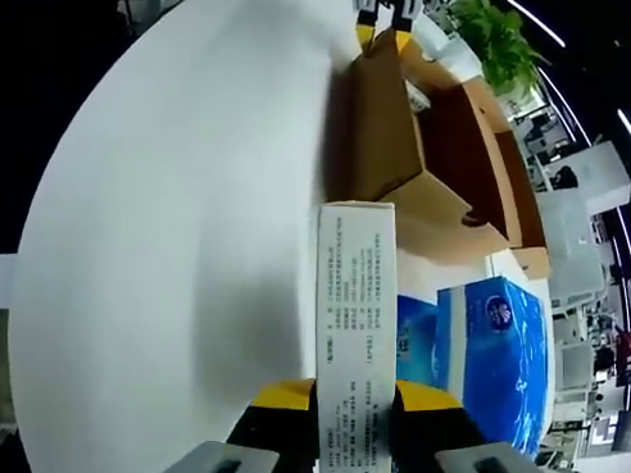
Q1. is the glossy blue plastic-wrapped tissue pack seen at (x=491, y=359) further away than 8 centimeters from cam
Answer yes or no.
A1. yes

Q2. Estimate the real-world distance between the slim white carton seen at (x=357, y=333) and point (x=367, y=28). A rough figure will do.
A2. Somewhere around 37 centimeters.

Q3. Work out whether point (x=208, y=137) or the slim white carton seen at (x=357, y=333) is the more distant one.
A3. Point (x=208, y=137) is further away.

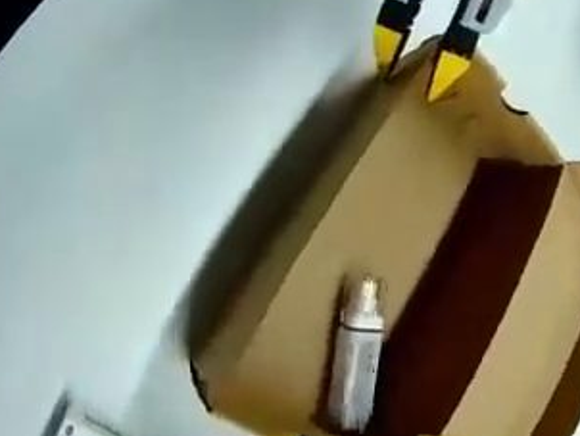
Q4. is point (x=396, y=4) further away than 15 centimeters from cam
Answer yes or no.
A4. yes

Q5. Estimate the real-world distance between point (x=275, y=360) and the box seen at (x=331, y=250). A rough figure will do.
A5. Somewhere around 9 centimeters.

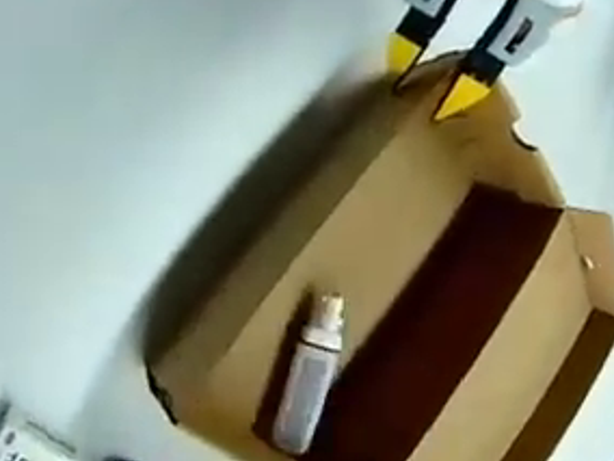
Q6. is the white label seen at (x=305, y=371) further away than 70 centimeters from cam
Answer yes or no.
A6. no

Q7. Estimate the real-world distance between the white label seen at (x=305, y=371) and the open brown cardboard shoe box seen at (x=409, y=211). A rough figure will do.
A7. Somewhere around 16 centimeters.

